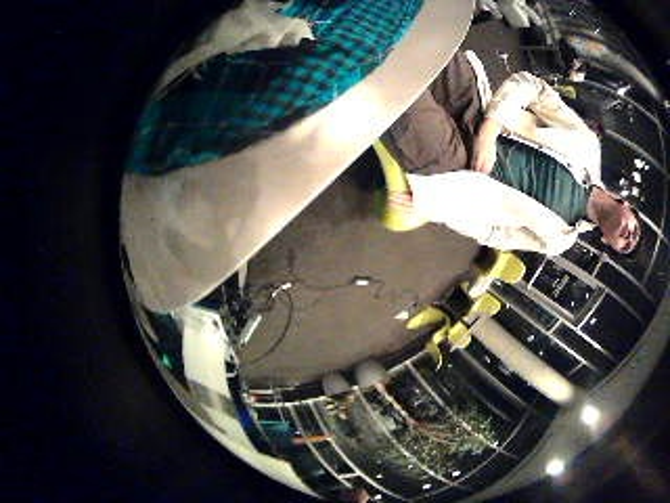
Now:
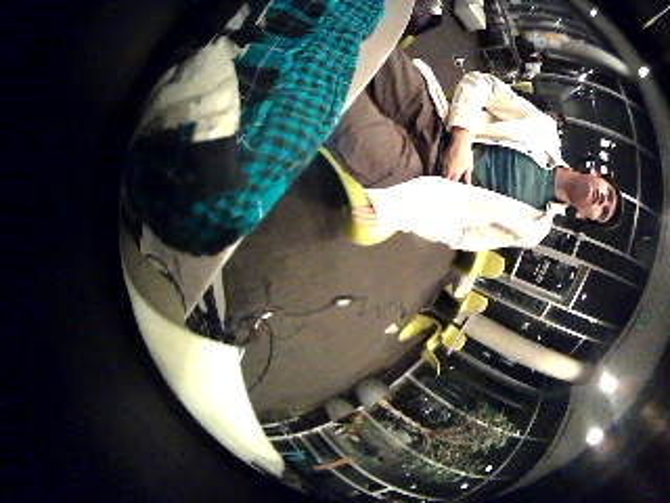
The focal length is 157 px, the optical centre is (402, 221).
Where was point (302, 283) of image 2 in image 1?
[326, 260]
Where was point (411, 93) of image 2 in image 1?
[461, 86]
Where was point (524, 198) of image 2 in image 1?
[557, 209]
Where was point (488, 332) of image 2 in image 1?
[494, 336]
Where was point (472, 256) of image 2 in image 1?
[493, 257]
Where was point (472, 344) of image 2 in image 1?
[475, 346]
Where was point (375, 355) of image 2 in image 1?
[381, 338]
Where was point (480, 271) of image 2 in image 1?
[499, 274]
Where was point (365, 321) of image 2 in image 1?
[378, 304]
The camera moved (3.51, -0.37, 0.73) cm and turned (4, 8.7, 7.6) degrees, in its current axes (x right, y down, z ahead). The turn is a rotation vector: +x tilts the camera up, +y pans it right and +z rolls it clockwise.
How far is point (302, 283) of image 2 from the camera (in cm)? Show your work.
Match in image 1: (326, 260)
Lens distortion: too large to triangulate
Estimated depth ≈ 85.1 cm
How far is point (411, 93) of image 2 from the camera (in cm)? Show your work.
Match in image 1: (461, 86)
Lens distortion: too large to triangulate
Estimated depth ≈ 35.7 cm
